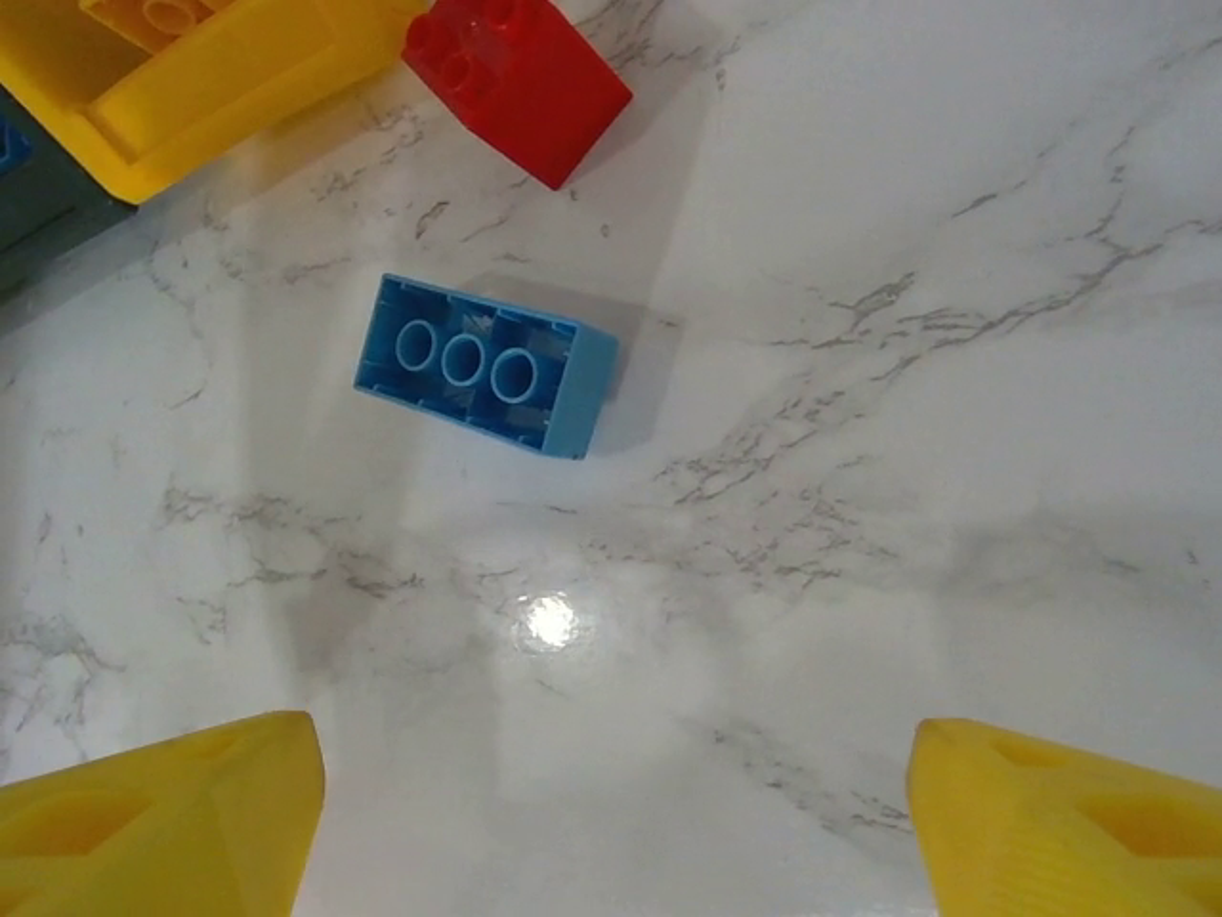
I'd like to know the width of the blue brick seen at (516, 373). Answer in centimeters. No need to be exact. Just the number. 3
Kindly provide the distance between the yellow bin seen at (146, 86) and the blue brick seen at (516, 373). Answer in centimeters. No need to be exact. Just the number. 14
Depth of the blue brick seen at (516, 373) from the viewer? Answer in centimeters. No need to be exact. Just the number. 18
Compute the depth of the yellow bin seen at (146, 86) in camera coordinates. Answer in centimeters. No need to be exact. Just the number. 21
